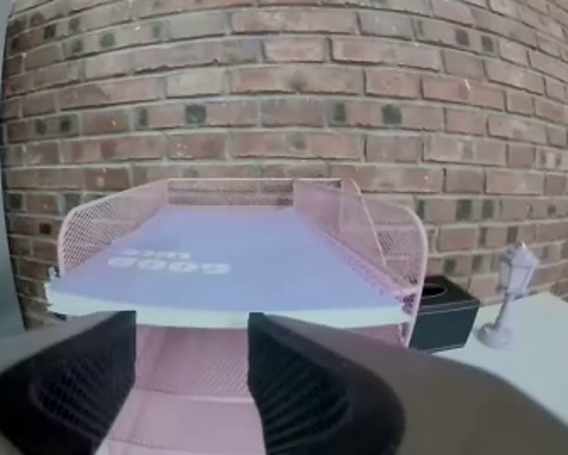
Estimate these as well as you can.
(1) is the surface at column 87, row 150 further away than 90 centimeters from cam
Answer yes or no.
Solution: no
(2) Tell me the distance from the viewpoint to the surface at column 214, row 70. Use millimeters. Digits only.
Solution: 397
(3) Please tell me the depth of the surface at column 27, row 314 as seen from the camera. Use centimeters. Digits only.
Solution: 46.8
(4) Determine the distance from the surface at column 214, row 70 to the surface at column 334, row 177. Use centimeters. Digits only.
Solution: 29.2
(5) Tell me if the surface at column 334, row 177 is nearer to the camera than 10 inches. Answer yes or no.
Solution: no
